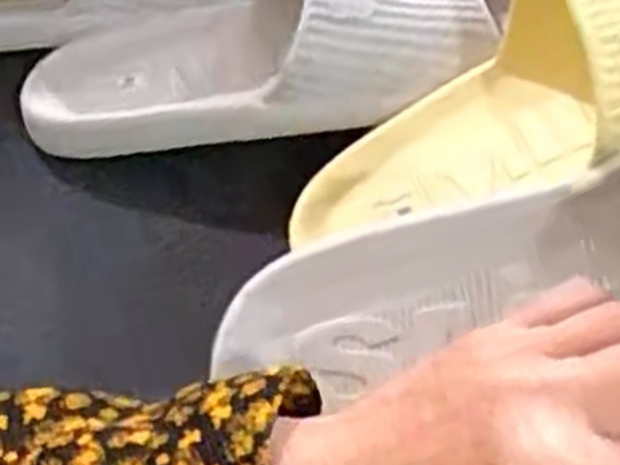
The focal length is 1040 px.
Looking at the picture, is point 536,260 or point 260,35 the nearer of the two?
point 536,260

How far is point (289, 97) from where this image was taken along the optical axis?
486 mm

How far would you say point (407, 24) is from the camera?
48.3 cm

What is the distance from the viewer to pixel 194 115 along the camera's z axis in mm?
492

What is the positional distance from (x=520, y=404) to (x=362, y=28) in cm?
27.8

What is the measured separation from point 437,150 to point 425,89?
0.104ft

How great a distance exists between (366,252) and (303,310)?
0.093ft

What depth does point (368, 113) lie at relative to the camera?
48.0 cm

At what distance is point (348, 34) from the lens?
0.478 metres

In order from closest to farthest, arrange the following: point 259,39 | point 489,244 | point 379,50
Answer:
1. point 489,244
2. point 379,50
3. point 259,39

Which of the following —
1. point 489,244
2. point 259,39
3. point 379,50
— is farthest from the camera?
point 259,39

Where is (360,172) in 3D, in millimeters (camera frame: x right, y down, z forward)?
(23, -27, 471)

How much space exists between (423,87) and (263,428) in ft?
0.801

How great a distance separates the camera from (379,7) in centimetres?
48.3

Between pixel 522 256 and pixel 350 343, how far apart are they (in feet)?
0.200

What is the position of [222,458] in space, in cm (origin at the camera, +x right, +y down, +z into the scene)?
(-2.2, 5.8, 26.6)

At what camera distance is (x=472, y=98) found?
45.5 centimetres

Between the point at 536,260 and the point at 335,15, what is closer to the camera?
the point at 536,260

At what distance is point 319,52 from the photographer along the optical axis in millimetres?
482

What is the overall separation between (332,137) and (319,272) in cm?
16.5

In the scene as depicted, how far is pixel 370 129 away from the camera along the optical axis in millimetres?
478

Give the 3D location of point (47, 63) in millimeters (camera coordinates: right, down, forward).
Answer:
(-139, -90, 549)

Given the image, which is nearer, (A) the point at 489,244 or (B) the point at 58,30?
(A) the point at 489,244
